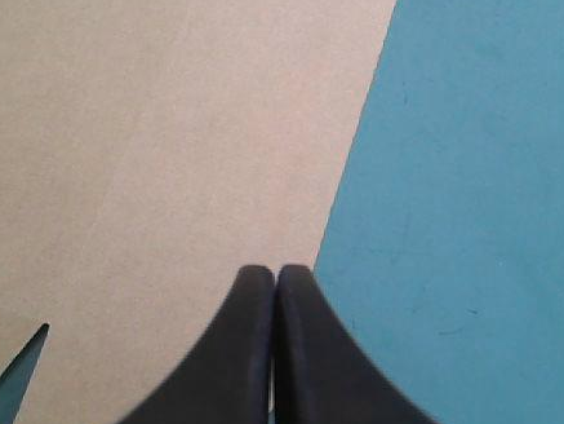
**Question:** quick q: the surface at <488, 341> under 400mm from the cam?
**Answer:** Yes.

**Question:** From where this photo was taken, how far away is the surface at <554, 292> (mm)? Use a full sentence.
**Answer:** The surface at <554, 292> has a depth from the camera of 310mm.

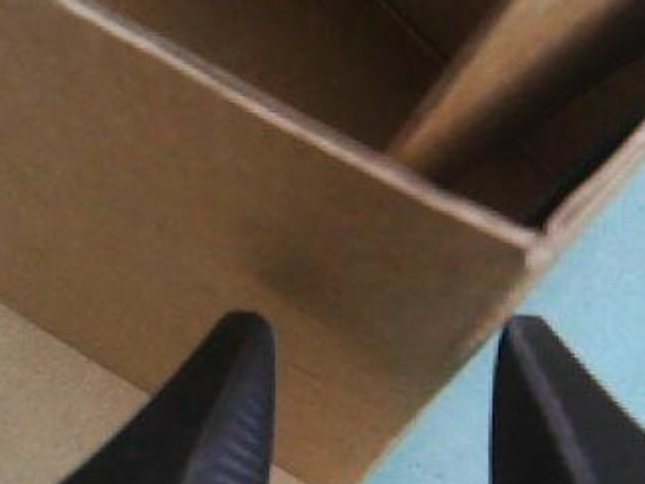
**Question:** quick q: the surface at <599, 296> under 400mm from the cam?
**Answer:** Yes.

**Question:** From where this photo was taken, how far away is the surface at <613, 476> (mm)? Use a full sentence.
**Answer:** The surface at <613, 476> has a depth from the camera of 85mm.

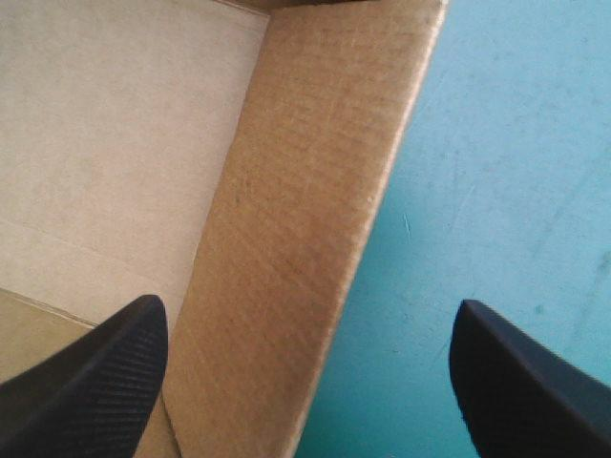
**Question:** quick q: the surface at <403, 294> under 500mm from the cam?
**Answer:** Yes.

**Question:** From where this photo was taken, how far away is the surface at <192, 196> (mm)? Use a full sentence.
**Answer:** The surface at <192, 196> has a depth from the camera of 241mm.

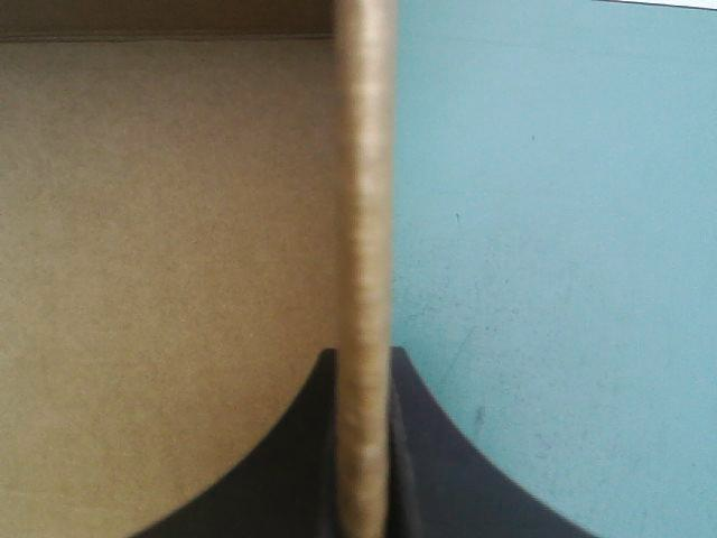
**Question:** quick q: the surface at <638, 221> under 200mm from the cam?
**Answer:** No.

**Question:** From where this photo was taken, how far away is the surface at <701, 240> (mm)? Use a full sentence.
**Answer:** The surface at <701, 240> has a depth from the camera of 396mm.

